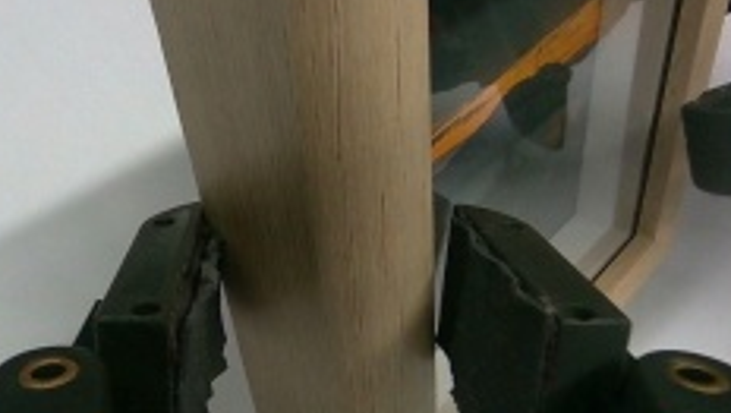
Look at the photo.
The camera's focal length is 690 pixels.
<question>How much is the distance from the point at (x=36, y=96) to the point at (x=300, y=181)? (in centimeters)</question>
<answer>15.5cm</answer>
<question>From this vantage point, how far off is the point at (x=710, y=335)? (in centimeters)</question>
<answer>19.4cm</answer>
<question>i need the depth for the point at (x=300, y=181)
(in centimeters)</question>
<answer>7.5cm</answer>
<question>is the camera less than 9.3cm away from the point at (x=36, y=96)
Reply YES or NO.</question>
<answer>NO</answer>
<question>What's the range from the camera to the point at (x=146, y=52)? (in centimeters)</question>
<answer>21.9cm</answer>
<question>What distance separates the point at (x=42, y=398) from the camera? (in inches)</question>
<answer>2.5in</answer>
